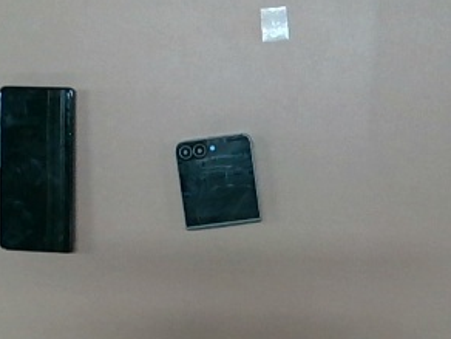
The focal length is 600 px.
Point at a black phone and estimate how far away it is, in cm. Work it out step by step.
Pixel: (36, 113)
Edge pixels: (37, 87), (37, 251)
Apparent size = 251 - 87 = 164 px
Physical size ≈ 15.5 cm
Depth = focal length · physical size / apparent size = 600 · 15.5 / 164 = 56.7 cm
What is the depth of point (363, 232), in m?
0.565
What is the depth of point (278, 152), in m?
0.559
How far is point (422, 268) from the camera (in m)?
0.567
